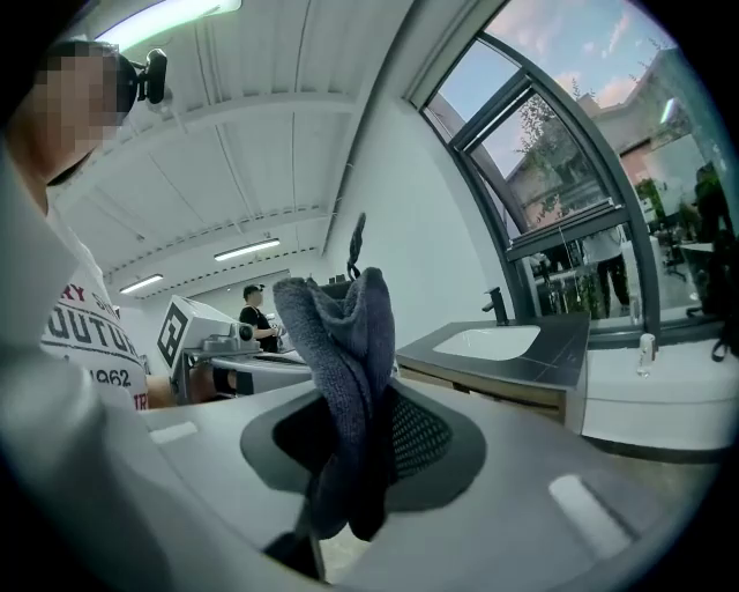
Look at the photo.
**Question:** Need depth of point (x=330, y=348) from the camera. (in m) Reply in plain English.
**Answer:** 0.081 m or so.

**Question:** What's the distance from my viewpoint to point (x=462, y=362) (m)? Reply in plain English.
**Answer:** The camera is 0.565 m from point (x=462, y=362).

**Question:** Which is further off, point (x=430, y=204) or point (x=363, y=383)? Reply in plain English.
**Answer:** Point (x=430, y=204) lies farther out.

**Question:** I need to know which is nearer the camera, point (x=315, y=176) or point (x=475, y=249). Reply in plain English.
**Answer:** Point (x=475, y=249) is closer to the camera.

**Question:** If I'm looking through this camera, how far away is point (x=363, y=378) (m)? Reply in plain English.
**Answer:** I'd say 0.084 m.

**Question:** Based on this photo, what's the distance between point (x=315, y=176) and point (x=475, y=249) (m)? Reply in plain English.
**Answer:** About 2.271 m, straight-line.

